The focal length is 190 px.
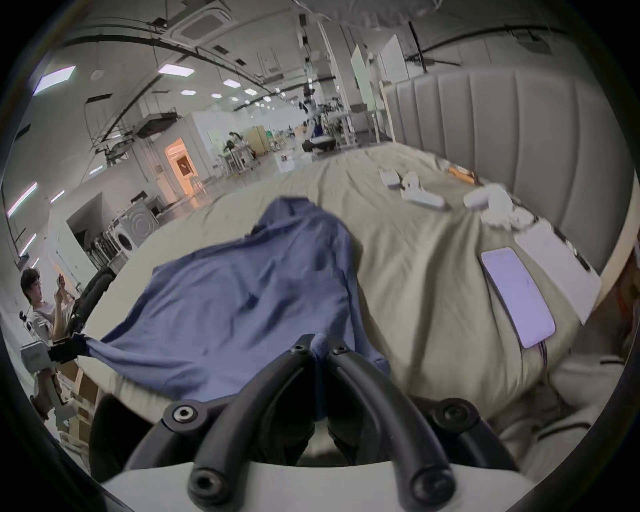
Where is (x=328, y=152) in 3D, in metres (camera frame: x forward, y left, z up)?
(3.498, -0.168, 2.123)

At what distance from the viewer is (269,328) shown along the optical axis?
24.6cm

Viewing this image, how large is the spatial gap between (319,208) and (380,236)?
19.5 cm

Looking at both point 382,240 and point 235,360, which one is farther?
point 382,240

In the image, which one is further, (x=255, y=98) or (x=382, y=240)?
(x=255, y=98)

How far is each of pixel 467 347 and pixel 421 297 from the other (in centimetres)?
9.0

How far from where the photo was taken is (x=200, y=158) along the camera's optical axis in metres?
5.528

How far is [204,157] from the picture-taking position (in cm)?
551.8

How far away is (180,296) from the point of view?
35.7 centimetres

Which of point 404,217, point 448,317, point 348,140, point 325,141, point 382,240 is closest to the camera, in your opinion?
point 448,317

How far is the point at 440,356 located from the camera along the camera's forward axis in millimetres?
163

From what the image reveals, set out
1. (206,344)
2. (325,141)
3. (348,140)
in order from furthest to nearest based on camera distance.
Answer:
(348,140) → (325,141) → (206,344)

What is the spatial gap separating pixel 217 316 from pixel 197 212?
0.946 m

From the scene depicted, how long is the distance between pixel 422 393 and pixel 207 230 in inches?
30.74

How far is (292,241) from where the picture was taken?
0.382 metres

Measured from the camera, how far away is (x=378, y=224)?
1.224 ft

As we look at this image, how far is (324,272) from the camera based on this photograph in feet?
0.969

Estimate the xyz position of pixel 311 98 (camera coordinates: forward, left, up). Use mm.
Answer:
(3020, 182, 3261)

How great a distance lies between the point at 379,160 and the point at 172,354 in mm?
891

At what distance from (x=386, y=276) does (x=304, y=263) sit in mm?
137

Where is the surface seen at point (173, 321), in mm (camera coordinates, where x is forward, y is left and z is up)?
(301, 304, -135)

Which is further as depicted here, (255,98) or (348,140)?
(255,98)

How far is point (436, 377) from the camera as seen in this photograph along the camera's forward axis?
0.148 meters
